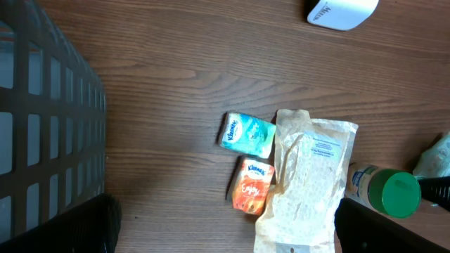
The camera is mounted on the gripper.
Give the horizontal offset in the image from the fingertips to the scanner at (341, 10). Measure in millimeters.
right 172
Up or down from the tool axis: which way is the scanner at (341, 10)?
up
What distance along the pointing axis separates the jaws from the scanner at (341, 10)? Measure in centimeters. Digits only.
30.9
